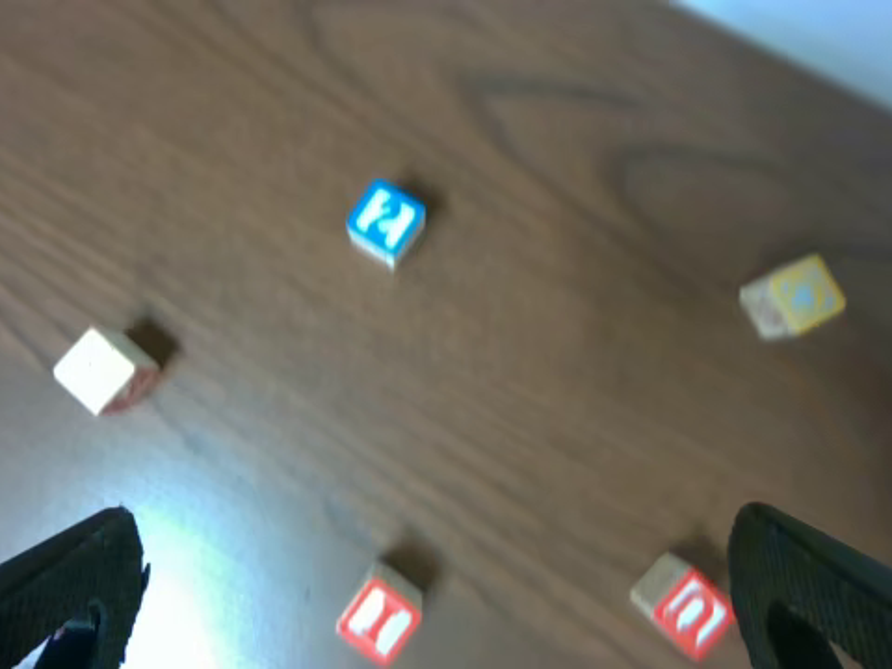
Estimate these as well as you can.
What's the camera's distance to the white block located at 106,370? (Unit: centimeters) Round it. Roughly 29 cm
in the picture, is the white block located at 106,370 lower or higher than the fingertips Higher
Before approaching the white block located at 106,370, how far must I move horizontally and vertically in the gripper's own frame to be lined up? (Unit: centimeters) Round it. 15 cm left / 7 cm down
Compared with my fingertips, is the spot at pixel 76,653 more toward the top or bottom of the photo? Bottom
